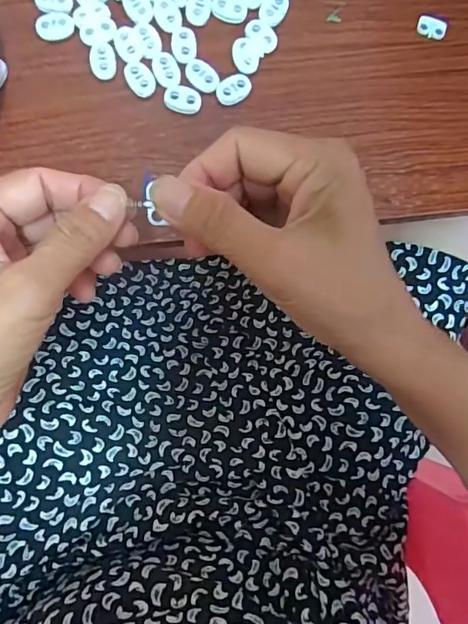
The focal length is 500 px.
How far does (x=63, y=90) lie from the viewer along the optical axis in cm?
30.7

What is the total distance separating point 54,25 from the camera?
0.307m

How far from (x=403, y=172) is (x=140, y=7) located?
0.640ft

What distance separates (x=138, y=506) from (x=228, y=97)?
0.979 ft

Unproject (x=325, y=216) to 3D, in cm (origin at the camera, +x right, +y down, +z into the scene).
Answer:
(3.7, -3.9, 20.2)

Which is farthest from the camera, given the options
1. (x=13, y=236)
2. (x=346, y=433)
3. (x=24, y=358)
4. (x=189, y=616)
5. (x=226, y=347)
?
(x=226, y=347)

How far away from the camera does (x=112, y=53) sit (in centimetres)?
30.8

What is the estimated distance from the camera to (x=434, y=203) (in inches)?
12.38

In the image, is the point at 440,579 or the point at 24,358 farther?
the point at 440,579

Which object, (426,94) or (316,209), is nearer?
(316,209)

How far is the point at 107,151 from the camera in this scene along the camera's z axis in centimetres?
30.9

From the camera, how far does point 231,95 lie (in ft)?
1.013

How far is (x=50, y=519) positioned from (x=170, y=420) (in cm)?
11.1

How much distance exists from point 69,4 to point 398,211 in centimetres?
24.2

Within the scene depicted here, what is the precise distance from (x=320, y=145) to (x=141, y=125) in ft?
0.484

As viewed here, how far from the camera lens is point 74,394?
39.5 cm

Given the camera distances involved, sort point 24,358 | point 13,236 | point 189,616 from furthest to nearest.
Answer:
point 189,616 > point 13,236 > point 24,358

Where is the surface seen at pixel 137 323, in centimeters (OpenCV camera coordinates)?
(-8.7, 1.0, 44.7)

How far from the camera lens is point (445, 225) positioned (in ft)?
1.398

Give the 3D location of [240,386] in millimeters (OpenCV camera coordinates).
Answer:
(6, 63, 423)

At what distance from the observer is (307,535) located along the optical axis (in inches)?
14.55

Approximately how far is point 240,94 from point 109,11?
0.097 metres
